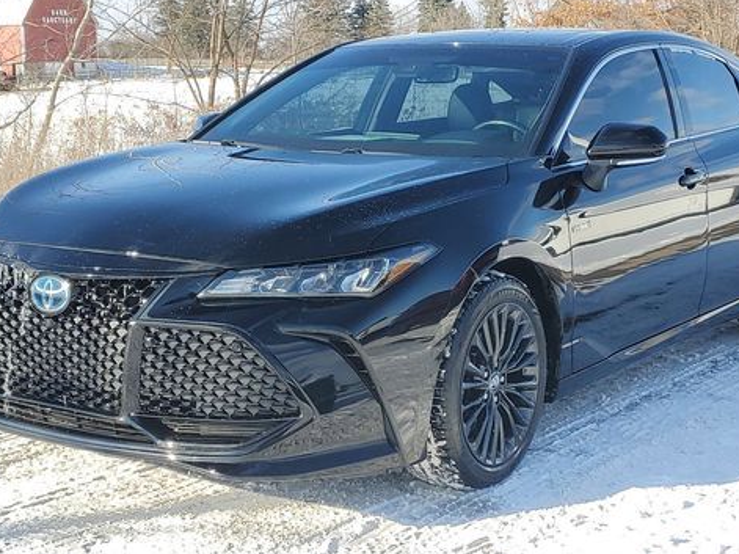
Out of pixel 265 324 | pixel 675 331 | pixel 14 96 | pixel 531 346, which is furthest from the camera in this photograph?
pixel 14 96

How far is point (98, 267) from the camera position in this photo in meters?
3.40

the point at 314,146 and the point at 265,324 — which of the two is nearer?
the point at 265,324

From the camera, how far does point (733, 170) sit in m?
5.45

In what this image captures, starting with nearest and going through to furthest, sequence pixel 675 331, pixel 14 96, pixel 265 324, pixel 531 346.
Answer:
pixel 265 324 → pixel 531 346 → pixel 675 331 → pixel 14 96

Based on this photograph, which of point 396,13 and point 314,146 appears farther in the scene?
point 396,13

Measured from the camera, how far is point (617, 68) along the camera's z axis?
16.1 feet

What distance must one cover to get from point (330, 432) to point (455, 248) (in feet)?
2.43

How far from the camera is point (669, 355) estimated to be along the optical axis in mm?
5783

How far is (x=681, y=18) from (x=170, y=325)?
946 inches

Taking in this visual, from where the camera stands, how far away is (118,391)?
341cm

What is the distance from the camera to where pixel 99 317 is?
134 inches

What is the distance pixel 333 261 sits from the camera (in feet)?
11.3

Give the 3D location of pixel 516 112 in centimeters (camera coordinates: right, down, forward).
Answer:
(59, -66, 453)

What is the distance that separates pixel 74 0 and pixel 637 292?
29.0ft

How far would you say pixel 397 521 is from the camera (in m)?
3.71

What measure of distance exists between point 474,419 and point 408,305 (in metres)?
0.59

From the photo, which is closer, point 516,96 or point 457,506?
point 457,506

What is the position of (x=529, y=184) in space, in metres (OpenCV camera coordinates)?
(0.58, -0.34, 4.12)

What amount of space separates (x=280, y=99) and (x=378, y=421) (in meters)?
2.16

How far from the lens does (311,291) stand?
3.38 m

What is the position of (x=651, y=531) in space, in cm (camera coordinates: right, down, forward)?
(90, 81, 362)

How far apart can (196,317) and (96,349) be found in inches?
14.0
